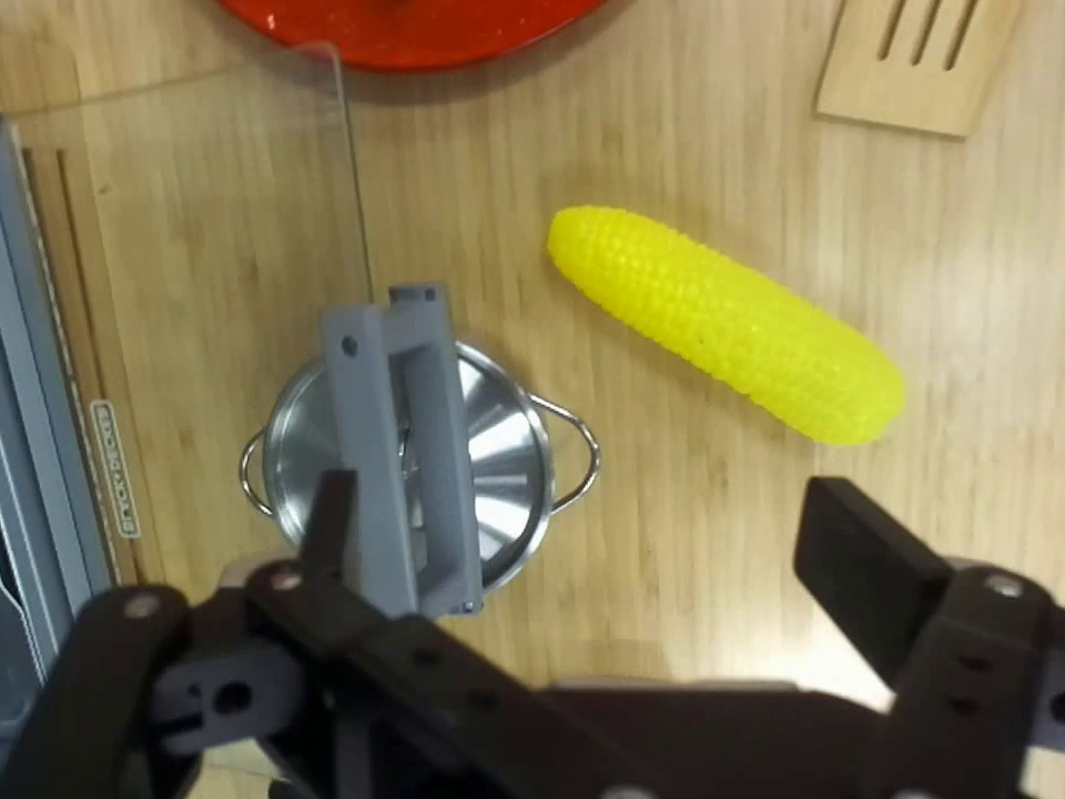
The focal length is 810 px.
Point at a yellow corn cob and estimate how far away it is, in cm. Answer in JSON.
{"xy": [696, 301], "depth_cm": 31.7}
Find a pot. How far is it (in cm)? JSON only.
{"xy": [518, 503], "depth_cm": 32.8}
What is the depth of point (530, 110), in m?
0.35
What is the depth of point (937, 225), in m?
0.33
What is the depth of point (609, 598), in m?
0.40
